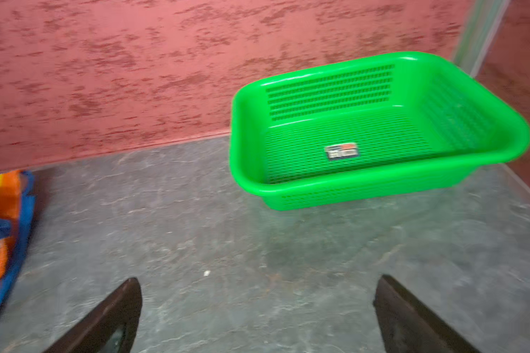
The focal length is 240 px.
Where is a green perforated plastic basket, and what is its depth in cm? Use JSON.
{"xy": [361, 178], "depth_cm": 28.1}
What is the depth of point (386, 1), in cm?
40.0
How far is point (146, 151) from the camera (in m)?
0.550
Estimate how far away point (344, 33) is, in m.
0.429
